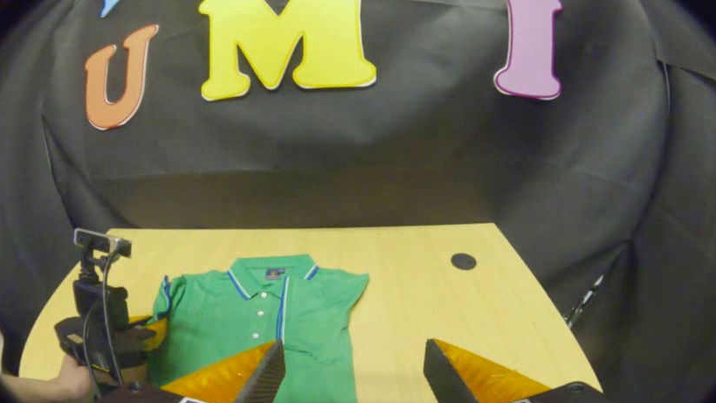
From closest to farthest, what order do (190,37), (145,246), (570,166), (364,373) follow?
(364,373)
(190,37)
(570,166)
(145,246)

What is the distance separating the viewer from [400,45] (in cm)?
42.2

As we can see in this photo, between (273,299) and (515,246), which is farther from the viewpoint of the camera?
(515,246)

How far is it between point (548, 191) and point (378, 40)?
509mm

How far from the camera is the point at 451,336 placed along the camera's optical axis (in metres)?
0.357

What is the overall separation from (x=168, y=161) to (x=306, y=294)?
1.520ft

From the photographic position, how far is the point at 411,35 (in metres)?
0.411

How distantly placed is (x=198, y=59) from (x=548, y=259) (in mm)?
965

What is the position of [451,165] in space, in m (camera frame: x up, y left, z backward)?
(0.085, -0.190, -0.543)

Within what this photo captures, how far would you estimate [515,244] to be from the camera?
62.3 centimetres

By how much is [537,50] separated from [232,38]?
579 millimetres

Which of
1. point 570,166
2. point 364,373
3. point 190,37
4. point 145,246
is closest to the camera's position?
point 364,373

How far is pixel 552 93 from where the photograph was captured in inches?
16.07

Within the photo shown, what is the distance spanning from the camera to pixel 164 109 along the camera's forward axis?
481 millimetres

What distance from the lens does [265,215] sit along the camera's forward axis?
24.12 inches

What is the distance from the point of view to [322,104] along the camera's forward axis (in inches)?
18.97

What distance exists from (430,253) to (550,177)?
0.343 meters

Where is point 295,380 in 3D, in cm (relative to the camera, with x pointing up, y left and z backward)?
(-26.0, 8.2, -28.5)

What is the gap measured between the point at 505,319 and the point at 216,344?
45.7cm

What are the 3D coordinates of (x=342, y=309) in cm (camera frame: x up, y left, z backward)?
(-19.1, 2.4, -40.7)

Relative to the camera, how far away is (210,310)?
1.265 feet

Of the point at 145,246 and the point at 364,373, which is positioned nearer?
the point at 364,373

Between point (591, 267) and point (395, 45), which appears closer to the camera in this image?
point (395, 45)
